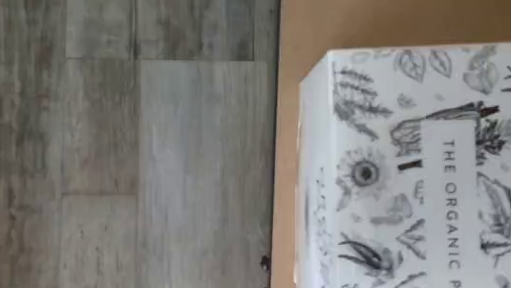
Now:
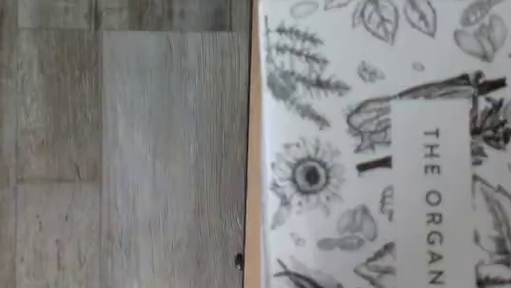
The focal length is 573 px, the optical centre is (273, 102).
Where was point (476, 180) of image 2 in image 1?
[479, 175]
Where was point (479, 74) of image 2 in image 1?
[481, 103]
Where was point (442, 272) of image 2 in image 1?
[457, 238]
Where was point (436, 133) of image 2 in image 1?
[452, 143]
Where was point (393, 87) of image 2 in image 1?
[422, 112]
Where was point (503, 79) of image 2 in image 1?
[497, 107]
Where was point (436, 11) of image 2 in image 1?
[451, 60]
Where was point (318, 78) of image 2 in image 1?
[370, 106]
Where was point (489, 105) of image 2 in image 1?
[488, 124]
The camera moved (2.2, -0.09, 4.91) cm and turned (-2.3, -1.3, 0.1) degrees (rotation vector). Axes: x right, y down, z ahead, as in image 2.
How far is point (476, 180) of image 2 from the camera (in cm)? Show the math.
Same point in image 1: (479, 175)
Lens distortion: small
Without the rotation = (479, 175) rotated by (2.3, 1.3, -0.1) degrees = (493, 152)
Parallax in y = 152 − 180 = -28 px
Pixels from centre = 152 − 102 = 50 px
Depth = (focal length × move down − pixels from centre × move ahead) / parallax = (573 × (-0.09) − 50 × 4.91) / (-28) = (-51.57 − 245.5) / (-28) = -297.07 / (-28) = 10.6 cm
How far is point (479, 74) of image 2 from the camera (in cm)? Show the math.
Same point in image 1: (481, 103)
Lens distortion: small
Without the rotation = (481, 103) rotated by (2.3, 1.3, -0.1) degrees = (496, 80)
Parallax in x = 496 − 479 = 17 px
Pixels from centre = 496 − 273 = 223 px
Depth = (focal length × move right − pixels from centre × move ahead) / parallax = (573 × 2.2 − 223 × 4.91) / 17 = (1260.6 − 1094.93) / 17 = 165.67 / 17 = 9.7 cm
